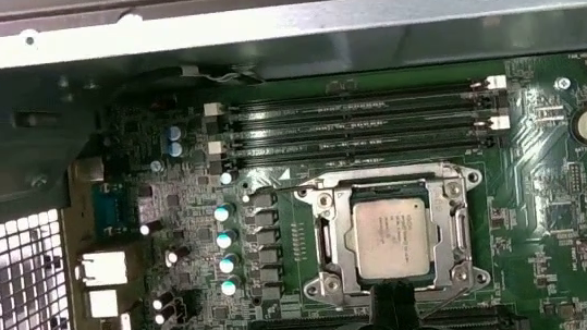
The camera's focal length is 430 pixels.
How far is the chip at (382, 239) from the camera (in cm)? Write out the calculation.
Real span: about 3.8 cm
Edges: (356, 242), (427, 235)
Span in pixels = sqrt((427 - 356)^2 + (242 - 235)^2) = 71 px
Depth = focal length * real span / span in pixels = 430 * 3.8 / 71 = 23.0 cm
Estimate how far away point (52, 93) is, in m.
0.17
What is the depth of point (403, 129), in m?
0.23
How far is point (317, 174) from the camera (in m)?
0.24
